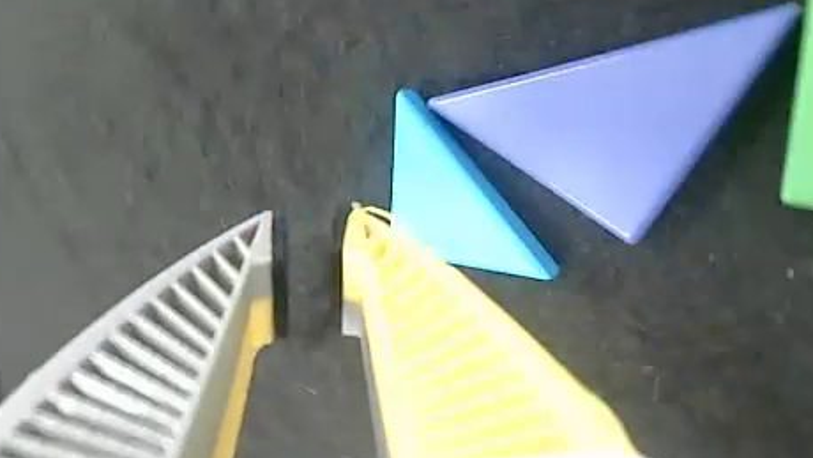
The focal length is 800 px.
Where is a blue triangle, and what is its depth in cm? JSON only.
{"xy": [614, 126], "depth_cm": 15.0}
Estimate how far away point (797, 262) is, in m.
0.139
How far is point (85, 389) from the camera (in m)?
0.090
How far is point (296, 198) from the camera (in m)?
0.188
